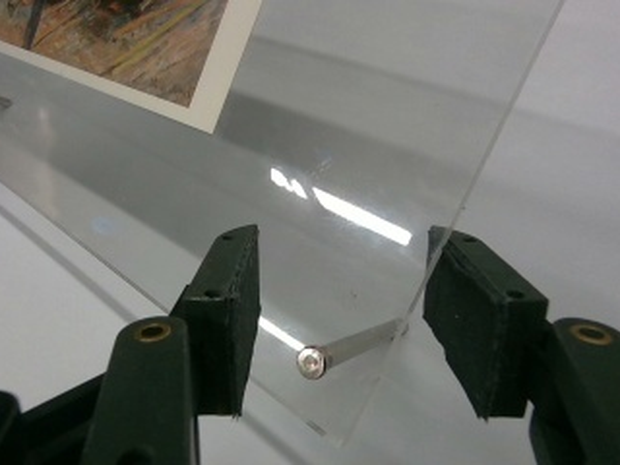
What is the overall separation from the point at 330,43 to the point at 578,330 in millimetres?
247

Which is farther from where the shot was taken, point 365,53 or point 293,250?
point 365,53

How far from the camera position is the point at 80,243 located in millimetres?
207

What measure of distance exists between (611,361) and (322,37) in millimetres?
263

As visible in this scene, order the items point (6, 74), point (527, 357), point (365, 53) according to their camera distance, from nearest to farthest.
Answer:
point (527, 357) < point (365, 53) < point (6, 74)

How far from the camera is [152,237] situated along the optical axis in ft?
0.667

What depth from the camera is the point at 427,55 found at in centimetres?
24.8

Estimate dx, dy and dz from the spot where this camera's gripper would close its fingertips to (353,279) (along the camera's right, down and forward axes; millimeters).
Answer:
(10, 13, 61)

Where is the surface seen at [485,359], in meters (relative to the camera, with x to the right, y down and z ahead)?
(0.032, 0.023, 0.076)

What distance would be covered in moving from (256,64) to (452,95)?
0.407 feet

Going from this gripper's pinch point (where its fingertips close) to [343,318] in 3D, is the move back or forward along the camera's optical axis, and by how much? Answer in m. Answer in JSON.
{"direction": "forward", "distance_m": 0.052}

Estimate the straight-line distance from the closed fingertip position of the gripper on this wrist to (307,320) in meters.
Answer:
0.062

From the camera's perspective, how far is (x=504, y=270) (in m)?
0.082

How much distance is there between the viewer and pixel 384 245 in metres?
0.180

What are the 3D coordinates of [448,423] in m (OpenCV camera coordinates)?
(0.045, 0.062, 0.137)

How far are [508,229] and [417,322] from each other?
5.7cm

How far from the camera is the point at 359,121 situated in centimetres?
22.6

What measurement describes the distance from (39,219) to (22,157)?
6.1 centimetres

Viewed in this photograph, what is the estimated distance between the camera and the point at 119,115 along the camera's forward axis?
0.263m

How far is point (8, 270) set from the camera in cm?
20.4

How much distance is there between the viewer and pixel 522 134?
20.2cm

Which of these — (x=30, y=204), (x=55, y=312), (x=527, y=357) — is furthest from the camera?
(x=30, y=204)

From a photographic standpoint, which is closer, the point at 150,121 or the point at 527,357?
the point at 527,357

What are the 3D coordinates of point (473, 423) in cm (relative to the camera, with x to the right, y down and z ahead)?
(5.3, 6.2, 13.6)

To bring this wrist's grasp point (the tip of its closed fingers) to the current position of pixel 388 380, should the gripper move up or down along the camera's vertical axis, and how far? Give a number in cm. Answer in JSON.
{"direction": "down", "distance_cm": 4.6}

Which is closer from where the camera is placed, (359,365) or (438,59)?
(359,365)

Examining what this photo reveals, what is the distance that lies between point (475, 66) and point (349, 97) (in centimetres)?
7.2
